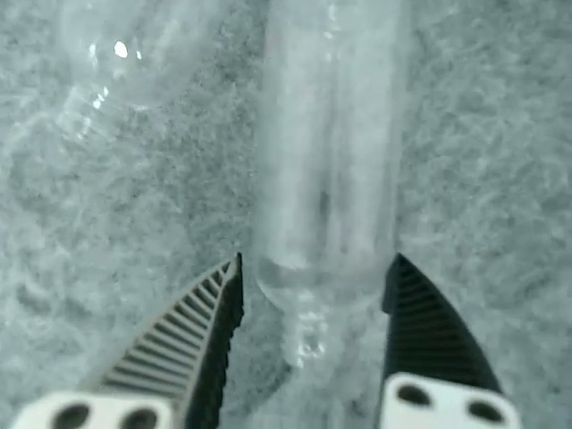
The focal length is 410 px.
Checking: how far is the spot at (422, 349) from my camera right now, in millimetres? 88 millimetres
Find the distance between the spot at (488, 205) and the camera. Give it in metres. 0.152 metres
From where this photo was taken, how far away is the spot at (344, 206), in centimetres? 14.8 centimetres
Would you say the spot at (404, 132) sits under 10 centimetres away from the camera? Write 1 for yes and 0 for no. 0
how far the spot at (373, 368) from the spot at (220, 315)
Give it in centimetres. 7.5 centimetres
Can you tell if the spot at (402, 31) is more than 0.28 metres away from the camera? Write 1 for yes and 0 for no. 0
